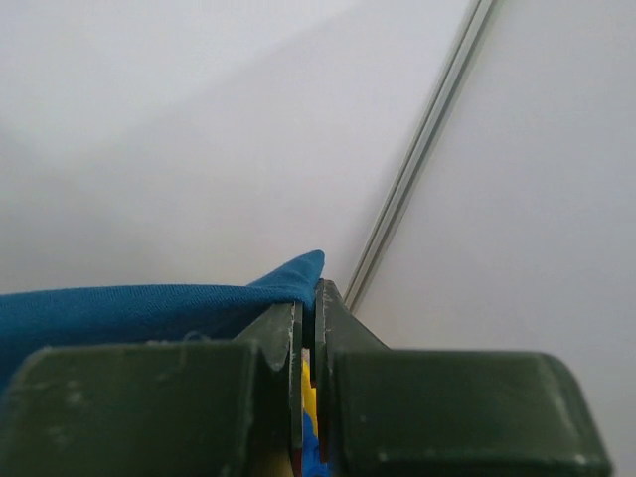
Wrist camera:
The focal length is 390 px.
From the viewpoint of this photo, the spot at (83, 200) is 25.1 in away.
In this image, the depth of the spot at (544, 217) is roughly 18.2 in.
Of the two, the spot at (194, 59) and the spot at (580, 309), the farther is the spot at (194, 59).
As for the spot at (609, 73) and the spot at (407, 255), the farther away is the spot at (407, 255).
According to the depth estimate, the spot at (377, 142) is 26.3 in from the camera.
